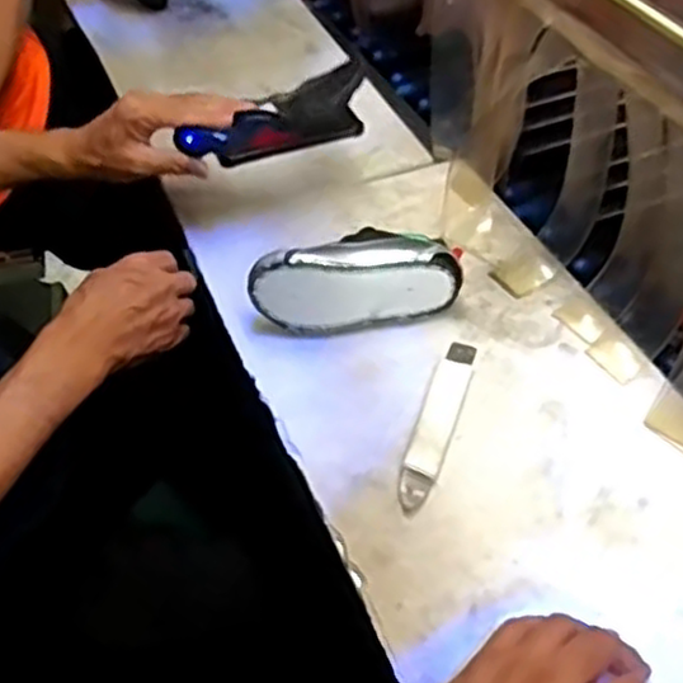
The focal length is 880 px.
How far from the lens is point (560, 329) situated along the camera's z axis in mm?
730

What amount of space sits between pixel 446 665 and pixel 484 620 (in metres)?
0.040

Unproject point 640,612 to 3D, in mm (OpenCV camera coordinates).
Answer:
(191, 173, 549)

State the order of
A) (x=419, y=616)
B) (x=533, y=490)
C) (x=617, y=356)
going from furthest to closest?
1. (x=617, y=356)
2. (x=533, y=490)
3. (x=419, y=616)

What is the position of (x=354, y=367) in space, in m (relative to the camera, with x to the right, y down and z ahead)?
(0.011, 0.021, 0.711)

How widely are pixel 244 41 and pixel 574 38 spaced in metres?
0.538

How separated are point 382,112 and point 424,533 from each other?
0.562 m

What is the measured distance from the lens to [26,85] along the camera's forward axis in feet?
3.967

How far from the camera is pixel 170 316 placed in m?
0.737

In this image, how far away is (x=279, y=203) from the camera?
34.43 inches

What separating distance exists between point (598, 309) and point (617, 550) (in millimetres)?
231

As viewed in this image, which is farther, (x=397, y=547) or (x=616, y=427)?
(x=616, y=427)

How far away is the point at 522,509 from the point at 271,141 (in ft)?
1.646

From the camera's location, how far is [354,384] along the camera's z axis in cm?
69.9

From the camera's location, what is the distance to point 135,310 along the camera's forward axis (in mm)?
712

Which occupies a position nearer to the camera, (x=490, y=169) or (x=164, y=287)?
(x=164, y=287)

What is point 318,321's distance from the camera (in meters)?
0.734

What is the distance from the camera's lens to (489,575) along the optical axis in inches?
22.46

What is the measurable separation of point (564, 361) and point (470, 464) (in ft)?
0.438

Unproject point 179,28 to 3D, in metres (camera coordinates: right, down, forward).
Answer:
(-0.214, -0.414, 1.178)

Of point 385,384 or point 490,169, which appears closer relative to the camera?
point 385,384

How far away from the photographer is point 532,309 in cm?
74.9

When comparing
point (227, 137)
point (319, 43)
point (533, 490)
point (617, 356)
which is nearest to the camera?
point (533, 490)
